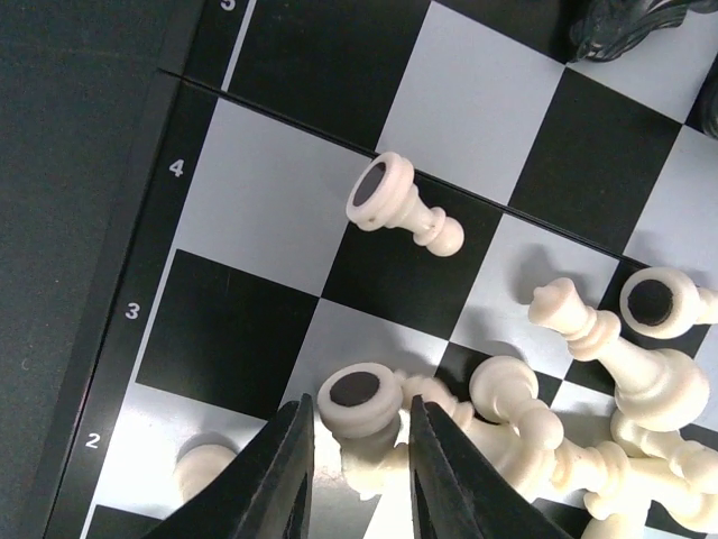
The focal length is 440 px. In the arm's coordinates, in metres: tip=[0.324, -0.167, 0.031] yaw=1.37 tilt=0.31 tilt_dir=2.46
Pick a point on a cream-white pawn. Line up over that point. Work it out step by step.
Cream-white pawn: pixel (662, 386)
Where the gripper would land: (363, 424)
Offset right in the picture ~ 0.062 m
Offset up in the picture ~ 0.010 m
Picture right, in the arm's axes = (cos(yaw), sin(yaw)) = (cos(1.37), sin(1.37)) = (0.199, 0.980)
Picture up, in the arm's axes = (-sin(yaw), cos(yaw)) = (-0.980, 0.199)
Move = offset right * picture right + offset up * picture up = 0.062 * (0.199, 0.980) + 0.010 * (-0.980, 0.199) = (0.003, 0.063) m
New position = tip + move = (0.324, -0.167) + (0.003, 0.063) = (0.327, -0.104) m
Length of the move = sqrt(0.003**2 + 0.063**2) = 0.063 m
Already lined up (within 0.02 m)? 0.063 >= 0.02, so no
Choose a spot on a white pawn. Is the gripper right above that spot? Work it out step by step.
White pawn: pixel (505, 384)
Where the gripper would land: (363, 424)
Offset right in the picture ~ 0.031 m
Offset up in the picture ~ 0.008 m
Picture right, in the arm's axes = (cos(yaw), sin(yaw)) = (cos(1.37), sin(1.37)) = (0.199, 0.980)
Picture up, in the arm's axes = (-sin(yaw), cos(yaw)) = (-0.980, 0.199)
Move = offset right * picture right + offset up * picture up = 0.031 * (0.199, 0.980) + 0.008 * (-0.980, 0.199) = (-0.002, 0.032) m
New position = tip + move = (0.324, -0.167) + (-0.002, 0.032) = (0.322, -0.135) m
Length of the move = sqrt((-0.002)**2 + 0.032**2) = 0.032 m
Lined up (within 0.02 m)? 0.032 >= 0.02, so no
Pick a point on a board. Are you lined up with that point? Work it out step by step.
Board: pixel (574, 171)
Where the gripper would land: (363, 424)
Offset right in the picture ~ 0.047 m
Offset up in the picture ~ 0.054 m
Picture right, in the arm's axes = (cos(yaw), sin(yaw)) = (cos(1.37), sin(1.37)) = (0.199, 0.980)
Picture up, in the arm's axes = (-sin(yaw), cos(yaw)) = (-0.980, 0.199)
Move = offset right * picture right + offset up * picture up = 0.047 * (0.199, 0.980) + 0.054 * (-0.980, 0.199) = (-0.044, 0.057) m
New position = tip + move = (0.324, -0.167) + (-0.044, 0.057) = (0.280, -0.110) m
Length of the move = sqrt((-0.044)**2 + 0.057**2) = 0.072 m
Lined up (within 0.02 m)? 0.072 >= 0.02, so no
